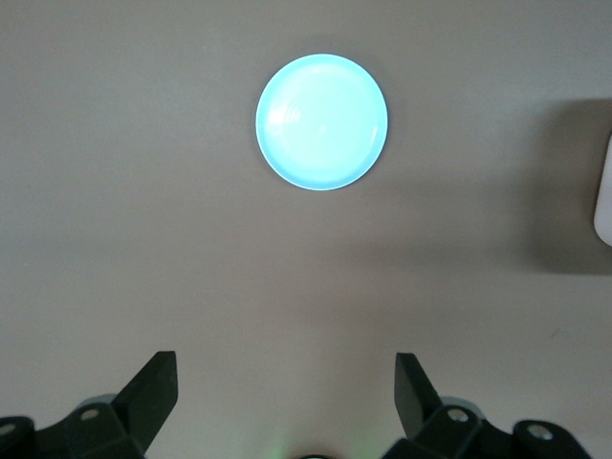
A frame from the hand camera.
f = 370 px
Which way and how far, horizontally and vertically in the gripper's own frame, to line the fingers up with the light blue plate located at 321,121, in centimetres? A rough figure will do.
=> right 3 cm, up 19 cm
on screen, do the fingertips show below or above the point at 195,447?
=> above
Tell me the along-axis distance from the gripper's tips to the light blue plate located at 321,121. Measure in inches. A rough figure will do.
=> 15 in
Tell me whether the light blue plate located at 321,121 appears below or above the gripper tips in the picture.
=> above
